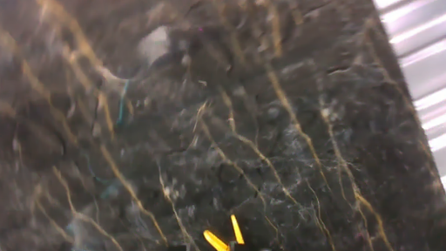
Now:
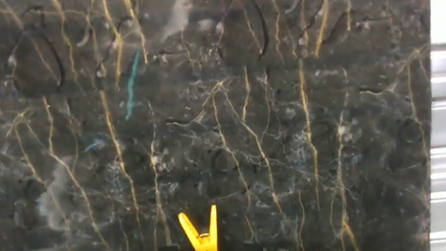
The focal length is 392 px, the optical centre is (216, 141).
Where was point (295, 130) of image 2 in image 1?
[284, 125]
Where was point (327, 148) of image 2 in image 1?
[318, 132]
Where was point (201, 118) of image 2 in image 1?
[196, 142]
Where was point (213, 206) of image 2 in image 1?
[232, 216]
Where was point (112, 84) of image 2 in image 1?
[109, 138]
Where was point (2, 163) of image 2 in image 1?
[34, 234]
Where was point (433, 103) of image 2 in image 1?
[403, 59]
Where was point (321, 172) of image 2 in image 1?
[321, 155]
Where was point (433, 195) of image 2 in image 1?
[431, 143]
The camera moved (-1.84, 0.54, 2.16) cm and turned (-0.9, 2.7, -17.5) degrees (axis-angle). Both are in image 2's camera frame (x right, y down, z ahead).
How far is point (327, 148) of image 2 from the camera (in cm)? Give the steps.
In image 1: (318, 132)
Lens distortion: small
With the camera's turn undone = (318, 132) rotated by (0.9, -2.7, 17.5) degrees = (298, 154)
Shift in x = 298 - 327 = -29 px
Pixels from centre = 298 - 216 = 82 px
Depth = (focal length × move right - pixels from centre × move ahead) / shift = (392 × (-1.84) - 82 × 2.16) / (-29) = (-721.28 - 177.12) / (-29) = -898.4 / (-29) = 31.0 cm
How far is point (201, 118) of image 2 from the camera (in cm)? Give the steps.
In image 1: (196, 142)
Lens distortion: small
With the camera's turn undone = (196, 142) rotated by (0.9, -2.7, 17.5) degrees = (179, 127)
Shift in x = 179 - 201 = -22 px
Pixels from centre = 179 - 216 = -37 px
Depth = (focal length × move right - pixels from centre × move ahead) / shift = (392 × (-1.84) - (-37) × 2.16) / (-22) = (-721.28 - (-79.92)) / (-22) = -641.36 / (-22) = 29.2 cm
